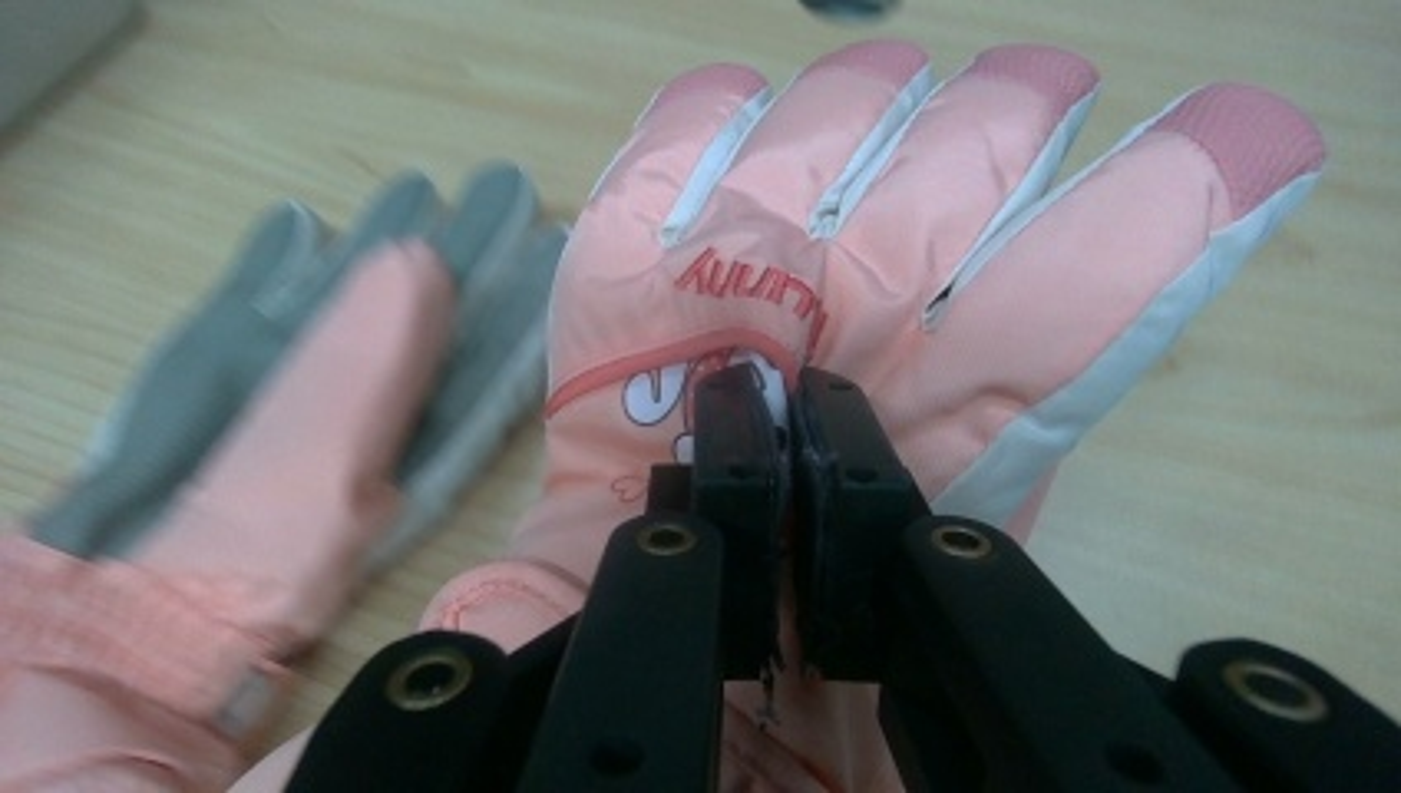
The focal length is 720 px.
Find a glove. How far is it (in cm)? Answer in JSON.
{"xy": [308, 421], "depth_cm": 16.6}
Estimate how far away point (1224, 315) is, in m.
0.237
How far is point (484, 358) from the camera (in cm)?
20.0
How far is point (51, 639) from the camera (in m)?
0.157
